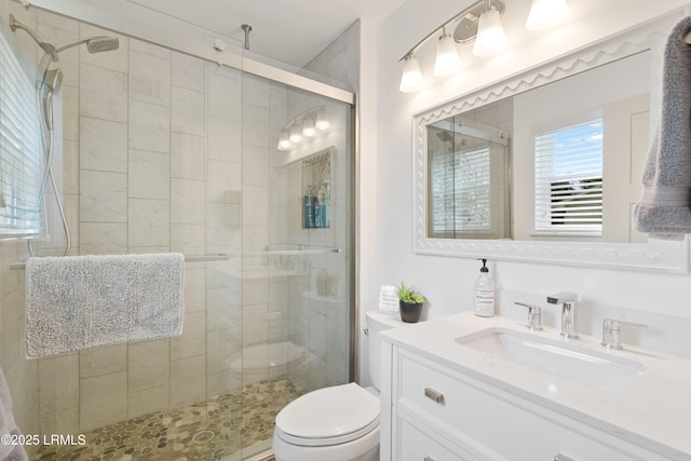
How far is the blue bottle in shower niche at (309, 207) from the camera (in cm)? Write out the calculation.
Opposite edges: (308, 185), (308, 229)
Actual size ≈ 25.9 cm
Size in pixels = 229 − 185 = 44 px
Focal length ≈ 310 px
Distance from the camera = focal length × actual size / size in pixels = 310 × 25.9 / 44 = 182.5 cm
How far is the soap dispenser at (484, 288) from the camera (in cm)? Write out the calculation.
Opposite edges: (484, 258), (484, 317)
Actual size ≈ 23.5 cm
Size in pixels = 317 − 258 = 59 px
Distance from the camera = focal length × actual size / size in pixels = 310 × 23.5 / 59 = 123.5 cm
